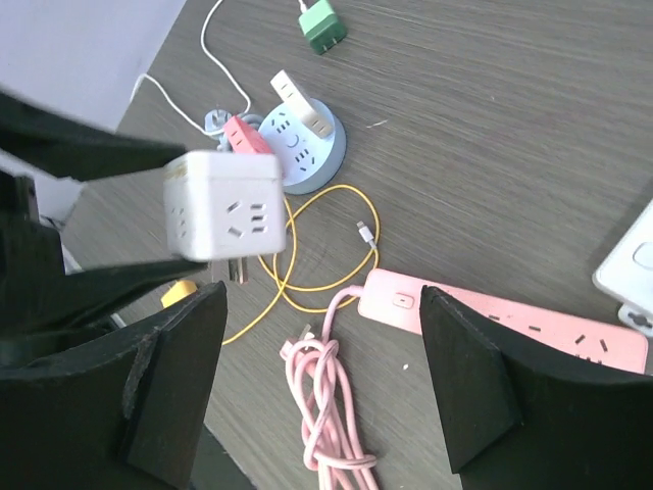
To get to the white cube plug adapter, which way along the depth axis does the round blue socket hub move, closer to the camera or farther from it? -> closer
Going by the image alone, is the pink power strip on the right or the left of the white cube plug adapter? -> right
The round blue socket hub right of jaws? Write 1 for yes and 0 for no. -> 0
